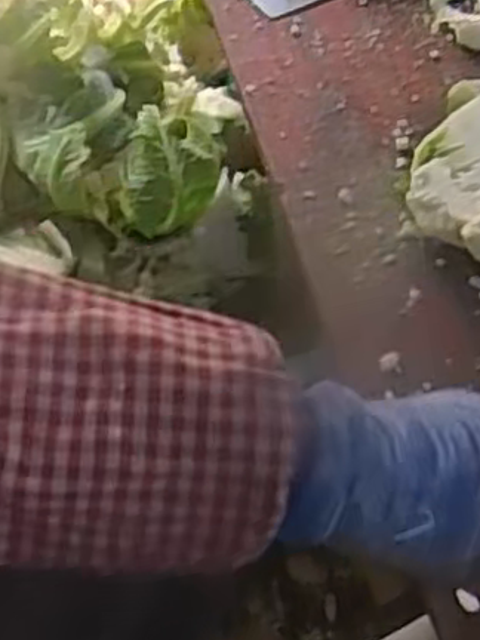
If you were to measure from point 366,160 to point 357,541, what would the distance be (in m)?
0.33

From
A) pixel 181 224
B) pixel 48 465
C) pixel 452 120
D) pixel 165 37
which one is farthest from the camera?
pixel 165 37

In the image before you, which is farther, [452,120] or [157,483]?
[452,120]

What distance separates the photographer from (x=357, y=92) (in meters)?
0.64

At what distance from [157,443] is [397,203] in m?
0.32

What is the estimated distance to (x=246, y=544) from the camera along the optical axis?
0.34 m

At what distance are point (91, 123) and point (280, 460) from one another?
37.0 cm

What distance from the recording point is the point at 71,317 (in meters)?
0.34

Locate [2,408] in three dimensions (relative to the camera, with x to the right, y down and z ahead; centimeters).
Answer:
(-7.6, 2.8, 31.8)

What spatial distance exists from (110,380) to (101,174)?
31.9 cm

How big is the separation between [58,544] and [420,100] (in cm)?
41.0

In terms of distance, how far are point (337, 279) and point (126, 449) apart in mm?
279

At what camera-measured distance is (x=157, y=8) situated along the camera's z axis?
2.373ft

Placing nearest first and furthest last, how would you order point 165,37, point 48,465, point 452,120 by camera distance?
point 48,465 < point 452,120 < point 165,37

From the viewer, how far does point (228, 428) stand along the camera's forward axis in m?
0.33

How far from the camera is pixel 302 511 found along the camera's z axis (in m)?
0.33

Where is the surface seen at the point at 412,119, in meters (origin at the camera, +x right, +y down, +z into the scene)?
(0.108, -0.126, 0.628)

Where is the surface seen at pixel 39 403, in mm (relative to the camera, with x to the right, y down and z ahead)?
(-65, 27, 323)

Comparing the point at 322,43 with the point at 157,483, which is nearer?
the point at 157,483

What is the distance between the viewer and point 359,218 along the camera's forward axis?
595mm

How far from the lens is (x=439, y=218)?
541 mm

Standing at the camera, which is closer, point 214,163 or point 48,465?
point 48,465

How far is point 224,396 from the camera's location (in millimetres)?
328
